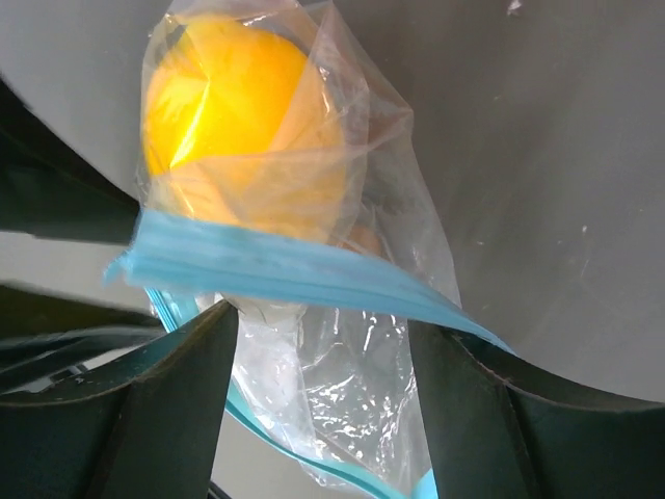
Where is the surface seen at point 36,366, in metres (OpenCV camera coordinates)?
(-0.112, 0.043, 0.153)

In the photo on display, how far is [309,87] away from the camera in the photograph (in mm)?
126

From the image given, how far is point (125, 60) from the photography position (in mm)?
197

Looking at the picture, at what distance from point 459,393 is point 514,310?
0.257 feet

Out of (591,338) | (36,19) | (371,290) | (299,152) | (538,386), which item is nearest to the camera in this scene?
(538,386)

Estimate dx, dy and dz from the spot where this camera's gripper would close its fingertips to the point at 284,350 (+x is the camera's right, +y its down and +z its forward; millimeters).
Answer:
(-21, 30, 59)

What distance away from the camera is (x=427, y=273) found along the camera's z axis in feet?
0.542

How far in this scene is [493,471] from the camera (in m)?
0.074

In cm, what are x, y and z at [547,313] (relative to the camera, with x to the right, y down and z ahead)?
(8.1, 2.3, 15.3)

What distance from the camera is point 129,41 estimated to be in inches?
7.58

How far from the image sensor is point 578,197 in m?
0.139

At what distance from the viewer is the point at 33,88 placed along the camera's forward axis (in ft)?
0.742

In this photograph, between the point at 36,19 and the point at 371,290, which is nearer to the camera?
the point at 371,290

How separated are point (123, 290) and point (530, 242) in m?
0.225

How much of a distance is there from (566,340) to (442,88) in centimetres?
10.5

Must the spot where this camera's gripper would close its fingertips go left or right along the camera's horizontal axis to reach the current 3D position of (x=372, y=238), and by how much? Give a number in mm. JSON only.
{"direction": "right", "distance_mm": 20}

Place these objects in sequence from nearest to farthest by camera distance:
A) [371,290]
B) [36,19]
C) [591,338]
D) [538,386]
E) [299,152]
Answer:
[538,386] < [371,290] < [299,152] < [591,338] < [36,19]

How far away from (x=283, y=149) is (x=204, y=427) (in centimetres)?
8.2

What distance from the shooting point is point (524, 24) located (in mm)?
131

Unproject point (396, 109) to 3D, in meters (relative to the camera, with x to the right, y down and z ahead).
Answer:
(0.024, -0.054, 0.154)

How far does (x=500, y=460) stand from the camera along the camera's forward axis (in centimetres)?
7.1

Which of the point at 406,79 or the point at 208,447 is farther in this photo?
the point at 406,79

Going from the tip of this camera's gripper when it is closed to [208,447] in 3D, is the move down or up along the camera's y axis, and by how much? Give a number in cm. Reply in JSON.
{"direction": "down", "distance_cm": 3.3}

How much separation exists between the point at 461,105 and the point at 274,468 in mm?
218

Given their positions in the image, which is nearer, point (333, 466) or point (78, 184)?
point (78, 184)

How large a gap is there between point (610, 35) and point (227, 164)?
124 mm

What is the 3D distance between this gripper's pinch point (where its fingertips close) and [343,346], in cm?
5.4
